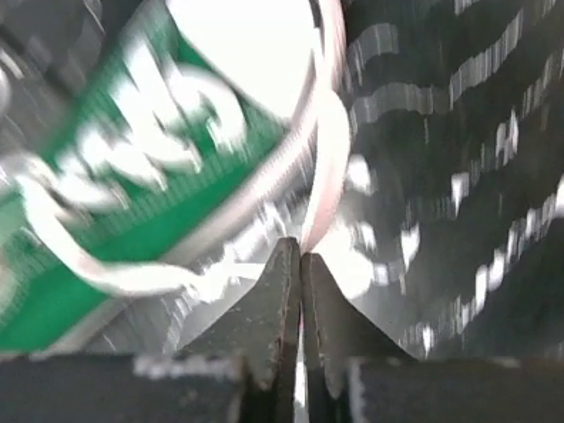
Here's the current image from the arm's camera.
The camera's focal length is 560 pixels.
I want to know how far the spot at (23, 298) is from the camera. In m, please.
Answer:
About 0.252 m.
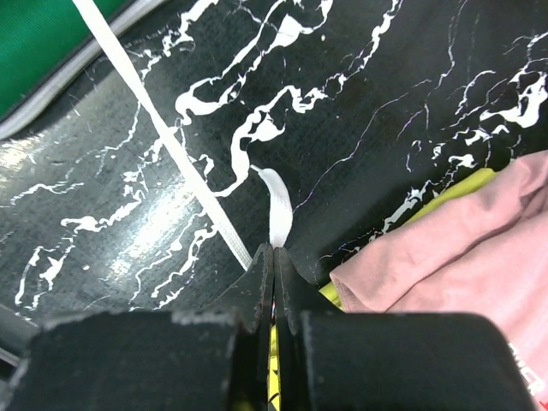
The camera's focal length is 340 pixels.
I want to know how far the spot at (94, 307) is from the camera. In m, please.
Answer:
About 0.226 m.
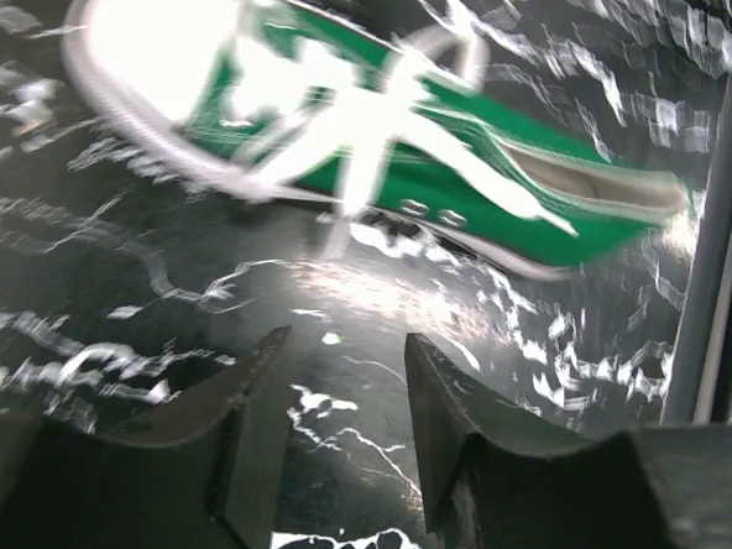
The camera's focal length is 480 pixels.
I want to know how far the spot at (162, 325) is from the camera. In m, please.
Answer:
About 0.218 m.
